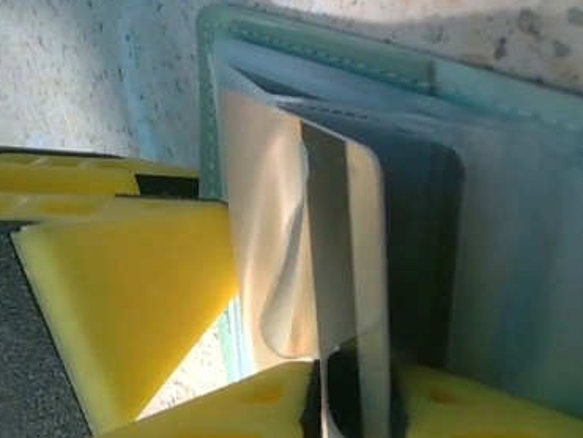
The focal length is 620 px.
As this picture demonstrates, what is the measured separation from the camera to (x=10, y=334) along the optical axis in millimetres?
91

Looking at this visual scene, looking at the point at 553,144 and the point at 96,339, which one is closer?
the point at 553,144

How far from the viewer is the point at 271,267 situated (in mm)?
105

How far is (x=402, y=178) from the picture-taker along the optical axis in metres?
0.079

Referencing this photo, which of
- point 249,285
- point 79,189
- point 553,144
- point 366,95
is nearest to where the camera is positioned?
point 553,144

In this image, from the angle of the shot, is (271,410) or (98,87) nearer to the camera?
(271,410)

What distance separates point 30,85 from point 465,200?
0.757ft

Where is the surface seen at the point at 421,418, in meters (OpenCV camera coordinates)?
(0.015, 0.023, 0.073)

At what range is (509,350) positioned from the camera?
3.04 inches

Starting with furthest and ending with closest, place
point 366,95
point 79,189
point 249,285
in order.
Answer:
point 79,189 → point 249,285 → point 366,95

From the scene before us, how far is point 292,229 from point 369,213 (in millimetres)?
23

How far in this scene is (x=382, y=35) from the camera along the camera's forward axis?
0.280 feet

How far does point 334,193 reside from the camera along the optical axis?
82mm

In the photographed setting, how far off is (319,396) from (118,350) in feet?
0.102

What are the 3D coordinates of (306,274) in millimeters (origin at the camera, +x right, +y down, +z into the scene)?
(2, 8, 95)

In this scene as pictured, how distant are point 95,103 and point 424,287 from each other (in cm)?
14.9

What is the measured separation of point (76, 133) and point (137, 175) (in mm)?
108

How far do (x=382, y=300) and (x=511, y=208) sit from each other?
1.9 centimetres

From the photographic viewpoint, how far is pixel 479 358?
0.082 meters

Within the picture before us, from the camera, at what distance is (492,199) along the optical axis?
0.073 m

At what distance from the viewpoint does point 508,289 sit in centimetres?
7.5

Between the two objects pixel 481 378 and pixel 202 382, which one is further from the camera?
pixel 202 382

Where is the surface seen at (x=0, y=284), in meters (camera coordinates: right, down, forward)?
(-0.040, 0.009, 0.089)
